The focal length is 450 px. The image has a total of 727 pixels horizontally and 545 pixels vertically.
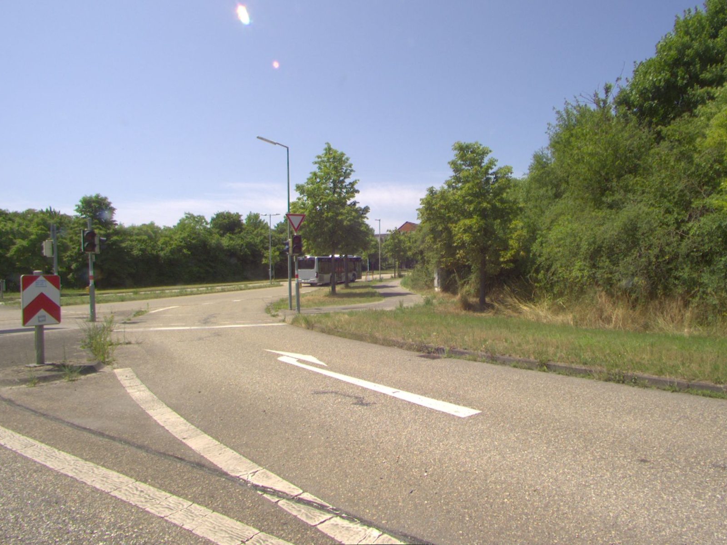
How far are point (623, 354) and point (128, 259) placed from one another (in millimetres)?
58357

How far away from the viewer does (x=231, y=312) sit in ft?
66.1

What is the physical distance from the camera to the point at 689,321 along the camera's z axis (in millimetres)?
11361

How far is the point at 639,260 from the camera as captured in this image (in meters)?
12.3

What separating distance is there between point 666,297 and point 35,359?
48.5 ft

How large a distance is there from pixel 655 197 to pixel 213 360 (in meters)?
13.6

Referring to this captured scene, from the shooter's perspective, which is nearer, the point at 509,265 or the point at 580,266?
the point at 580,266

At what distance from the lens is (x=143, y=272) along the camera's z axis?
198 feet

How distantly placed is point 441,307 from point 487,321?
14.8 feet

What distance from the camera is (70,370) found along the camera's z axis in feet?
22.2

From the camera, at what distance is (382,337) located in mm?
10341

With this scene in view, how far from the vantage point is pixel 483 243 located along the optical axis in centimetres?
1681

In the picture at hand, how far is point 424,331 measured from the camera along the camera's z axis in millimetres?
10856

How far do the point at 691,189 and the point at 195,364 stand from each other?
15258 millimetres

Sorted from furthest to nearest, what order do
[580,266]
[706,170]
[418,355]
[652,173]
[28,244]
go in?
[28,244] → [652,173] → [580,266] → [706,170] → [418,355]

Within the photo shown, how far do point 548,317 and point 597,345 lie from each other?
6.23 metres

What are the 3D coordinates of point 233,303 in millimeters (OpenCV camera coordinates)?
(-7530, 1723, 26245)

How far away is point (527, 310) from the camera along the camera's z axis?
15.2 meters

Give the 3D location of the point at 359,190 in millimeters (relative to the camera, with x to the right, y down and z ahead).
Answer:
(-264, -5001, 28494)

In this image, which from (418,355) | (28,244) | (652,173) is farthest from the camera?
(28,244)

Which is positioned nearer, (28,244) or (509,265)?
(509,265)

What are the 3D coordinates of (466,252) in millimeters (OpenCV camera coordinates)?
(3858, -721, 16587)

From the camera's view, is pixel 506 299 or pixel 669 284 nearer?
pixel 669 284
